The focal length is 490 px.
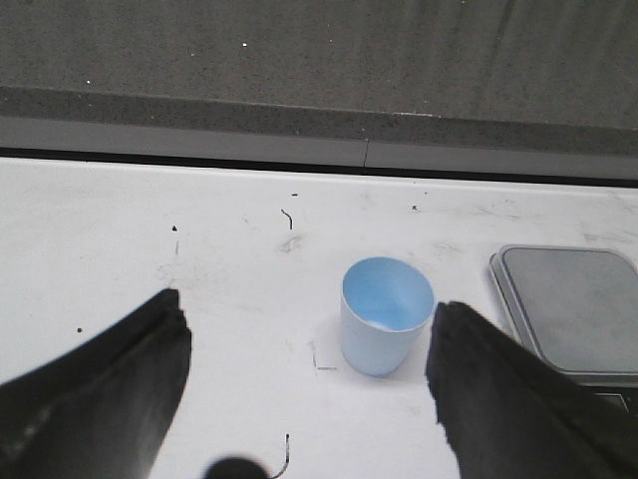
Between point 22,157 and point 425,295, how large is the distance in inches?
19.91

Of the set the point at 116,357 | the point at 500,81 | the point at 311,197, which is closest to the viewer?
the point at 116,357

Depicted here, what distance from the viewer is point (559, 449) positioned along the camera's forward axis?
0.070m

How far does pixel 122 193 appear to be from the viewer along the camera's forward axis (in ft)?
1.857

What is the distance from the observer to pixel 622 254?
20.08 inches

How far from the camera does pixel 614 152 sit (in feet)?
2.022

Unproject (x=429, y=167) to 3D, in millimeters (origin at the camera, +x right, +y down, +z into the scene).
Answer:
(143, -65, 638)

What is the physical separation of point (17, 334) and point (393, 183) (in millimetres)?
434

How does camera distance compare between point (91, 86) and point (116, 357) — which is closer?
point (116, 357)

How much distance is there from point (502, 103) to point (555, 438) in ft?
1.962

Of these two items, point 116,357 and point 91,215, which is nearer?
point 116,357

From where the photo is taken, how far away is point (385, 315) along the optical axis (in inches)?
17.94

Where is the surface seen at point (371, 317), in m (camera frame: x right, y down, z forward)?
(0.048, 0.094, 0.460)

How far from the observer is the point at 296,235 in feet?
1.784

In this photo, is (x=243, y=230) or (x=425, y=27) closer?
(x=243, y=230)

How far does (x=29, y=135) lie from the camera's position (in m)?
0.582

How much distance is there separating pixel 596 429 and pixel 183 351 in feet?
0.257

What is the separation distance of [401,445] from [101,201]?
0.403 meters

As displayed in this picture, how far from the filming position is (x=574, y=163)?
0.637 metres

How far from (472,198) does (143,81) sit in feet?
1.380

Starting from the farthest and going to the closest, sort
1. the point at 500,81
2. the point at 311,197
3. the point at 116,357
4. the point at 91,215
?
the point at 500,81 > the point at 311,197 > the point at 91,215 > the point at 116,357

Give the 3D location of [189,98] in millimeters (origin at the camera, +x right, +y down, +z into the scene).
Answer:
(-146, -134, 552)

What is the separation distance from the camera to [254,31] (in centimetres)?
69.7
